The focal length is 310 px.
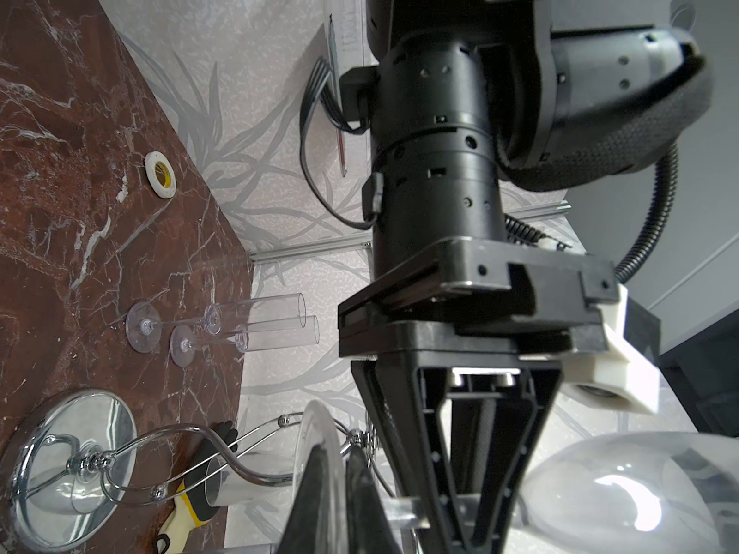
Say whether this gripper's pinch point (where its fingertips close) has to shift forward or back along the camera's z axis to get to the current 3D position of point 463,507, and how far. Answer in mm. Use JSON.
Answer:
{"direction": "forward", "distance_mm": 28}

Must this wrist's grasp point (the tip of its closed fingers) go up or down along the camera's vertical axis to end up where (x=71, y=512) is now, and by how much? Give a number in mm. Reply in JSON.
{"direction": "down", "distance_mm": 171}

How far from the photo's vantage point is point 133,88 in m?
0.47

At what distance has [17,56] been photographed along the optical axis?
0.959 feet

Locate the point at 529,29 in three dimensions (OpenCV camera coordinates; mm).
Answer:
(67, -99, 143)

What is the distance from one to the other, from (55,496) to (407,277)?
403 mm

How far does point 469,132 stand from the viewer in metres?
0.13

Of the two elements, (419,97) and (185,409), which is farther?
(185,409)

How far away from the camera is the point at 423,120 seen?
0.13 m

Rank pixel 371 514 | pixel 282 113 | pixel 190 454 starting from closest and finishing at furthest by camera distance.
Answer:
pixel 371 514, pixel 190 454, pixel 282 113

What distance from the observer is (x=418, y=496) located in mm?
117

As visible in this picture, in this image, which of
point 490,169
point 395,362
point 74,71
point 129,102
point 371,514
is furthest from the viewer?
point 129,102

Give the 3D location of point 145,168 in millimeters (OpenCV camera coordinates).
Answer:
(-369, -167, 473)

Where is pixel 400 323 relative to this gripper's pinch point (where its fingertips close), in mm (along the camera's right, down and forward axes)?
(22, -37, 9)

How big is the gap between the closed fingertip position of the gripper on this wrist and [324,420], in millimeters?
10

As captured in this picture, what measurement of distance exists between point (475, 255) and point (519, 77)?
4.04 inches

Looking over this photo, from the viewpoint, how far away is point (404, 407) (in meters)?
0.10

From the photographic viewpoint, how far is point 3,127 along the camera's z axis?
0.27m

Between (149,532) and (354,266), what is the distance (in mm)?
710

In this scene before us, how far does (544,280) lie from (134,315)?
50.3cm

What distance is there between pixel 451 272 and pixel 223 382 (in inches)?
27.33

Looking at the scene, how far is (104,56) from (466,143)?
575 mm

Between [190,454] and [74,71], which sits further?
[190,454]

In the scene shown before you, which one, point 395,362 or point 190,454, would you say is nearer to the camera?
point 395,362

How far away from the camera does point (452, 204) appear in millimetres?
123

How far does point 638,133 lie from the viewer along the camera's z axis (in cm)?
14.3

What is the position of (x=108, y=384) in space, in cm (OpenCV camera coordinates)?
(-33.1, 12.8, 35.6)
